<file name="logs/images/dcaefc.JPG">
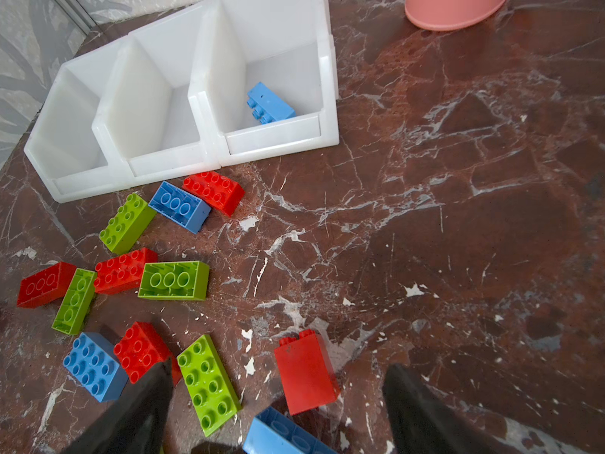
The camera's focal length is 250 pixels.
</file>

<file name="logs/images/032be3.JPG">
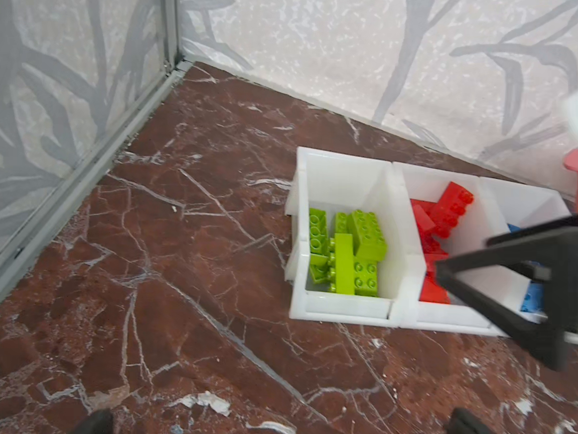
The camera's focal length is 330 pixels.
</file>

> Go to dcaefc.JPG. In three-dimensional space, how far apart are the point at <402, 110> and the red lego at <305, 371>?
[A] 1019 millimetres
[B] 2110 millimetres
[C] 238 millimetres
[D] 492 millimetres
C
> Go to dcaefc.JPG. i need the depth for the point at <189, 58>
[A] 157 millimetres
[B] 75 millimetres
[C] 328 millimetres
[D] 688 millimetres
C
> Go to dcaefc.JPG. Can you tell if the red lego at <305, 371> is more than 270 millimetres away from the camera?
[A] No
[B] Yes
A
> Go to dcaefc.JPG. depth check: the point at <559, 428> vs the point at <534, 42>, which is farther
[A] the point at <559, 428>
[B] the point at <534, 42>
B
